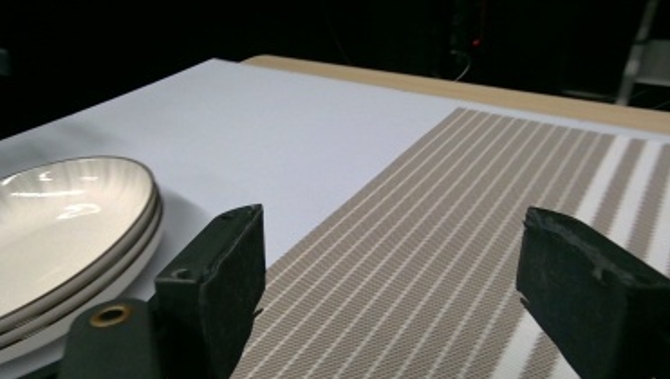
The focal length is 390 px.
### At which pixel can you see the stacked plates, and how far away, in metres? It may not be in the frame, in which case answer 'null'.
<51, 228>, 0.32 meters

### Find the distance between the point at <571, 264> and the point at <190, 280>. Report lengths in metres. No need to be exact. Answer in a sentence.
Between the point at <571, 264> and the point at <190, 280>, the distance is 0.07 meters.

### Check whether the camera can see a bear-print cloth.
No

